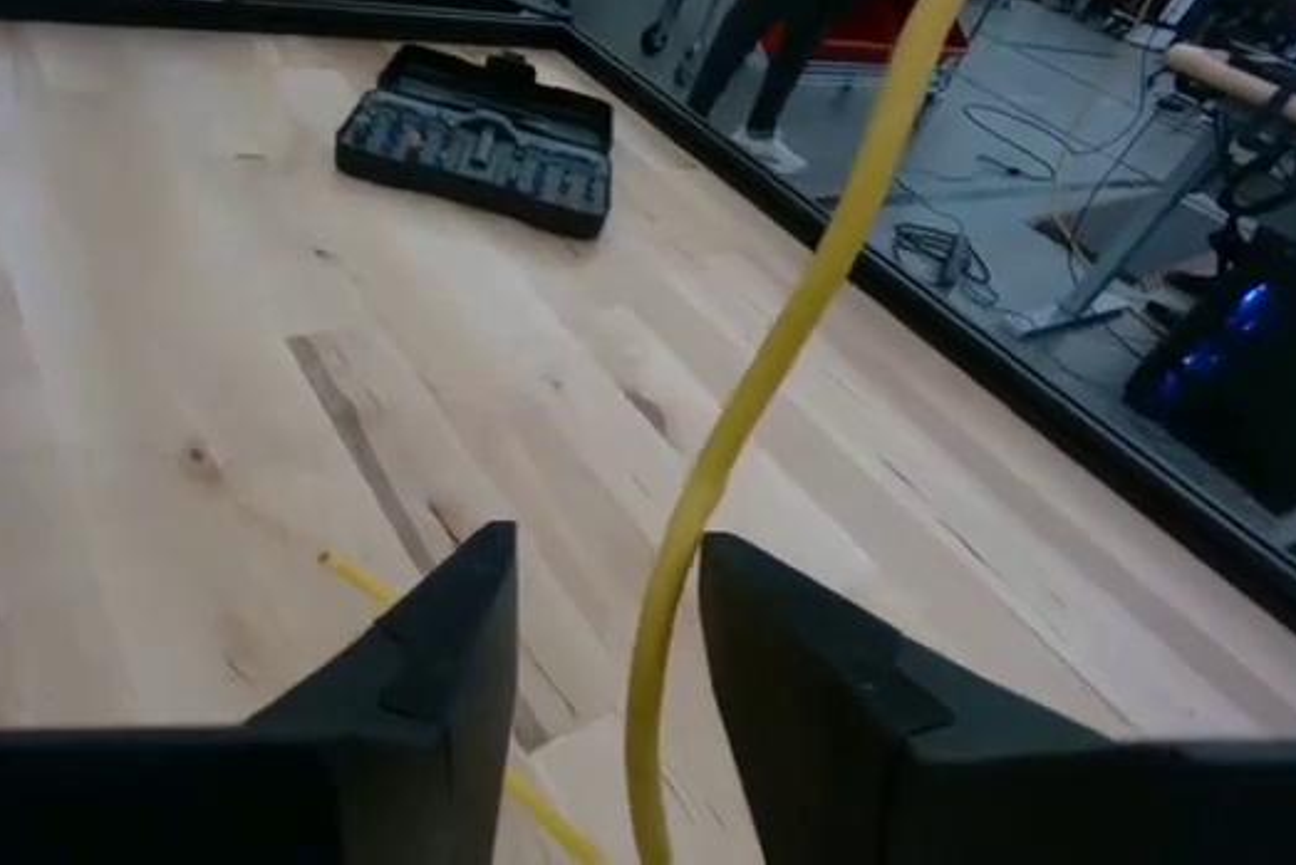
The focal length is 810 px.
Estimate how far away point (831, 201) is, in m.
2.623
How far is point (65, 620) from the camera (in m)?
0.225
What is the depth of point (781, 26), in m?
2.745
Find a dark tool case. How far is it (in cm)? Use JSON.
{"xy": [462, 132], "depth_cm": 47.9}
